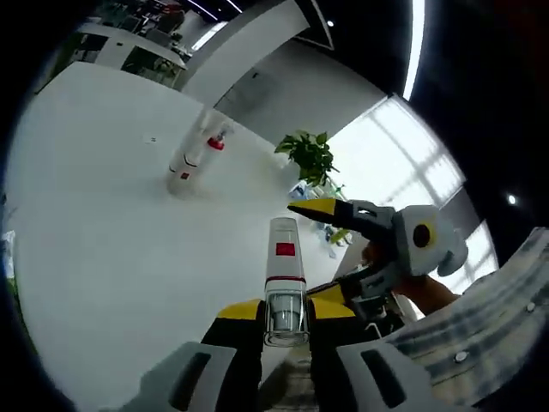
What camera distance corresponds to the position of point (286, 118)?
255.4 centimetres

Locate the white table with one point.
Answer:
(103, 240)

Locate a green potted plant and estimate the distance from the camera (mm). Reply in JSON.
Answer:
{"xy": [309, 154], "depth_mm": 1010}

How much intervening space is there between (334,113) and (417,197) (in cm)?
168.0

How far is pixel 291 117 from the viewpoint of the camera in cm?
252.9

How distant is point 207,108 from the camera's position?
0.26 m

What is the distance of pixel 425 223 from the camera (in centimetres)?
13.7

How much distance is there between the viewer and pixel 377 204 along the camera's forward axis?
218.7 centimetres

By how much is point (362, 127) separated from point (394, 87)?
3.318 ft

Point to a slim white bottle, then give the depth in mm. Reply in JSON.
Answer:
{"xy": [285, 257], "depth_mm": 135}

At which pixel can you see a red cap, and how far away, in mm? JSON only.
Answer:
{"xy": [215, 143], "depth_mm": 334}

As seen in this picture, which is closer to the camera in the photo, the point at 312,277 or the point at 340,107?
the point at 312,277

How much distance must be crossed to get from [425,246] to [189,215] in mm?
387

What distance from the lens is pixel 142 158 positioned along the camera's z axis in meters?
0.30

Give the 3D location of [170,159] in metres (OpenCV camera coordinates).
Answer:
(-0.285, -0.147, 0.380)

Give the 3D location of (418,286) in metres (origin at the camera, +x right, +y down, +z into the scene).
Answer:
(0.207, 0.105, 0.205)

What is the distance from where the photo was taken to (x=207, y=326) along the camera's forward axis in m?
0.22

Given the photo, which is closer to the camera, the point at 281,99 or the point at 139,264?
the point at 139,264

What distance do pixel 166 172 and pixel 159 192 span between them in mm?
72

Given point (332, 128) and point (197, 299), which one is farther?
point (332, 128)

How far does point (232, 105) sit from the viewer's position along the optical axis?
9.440ft
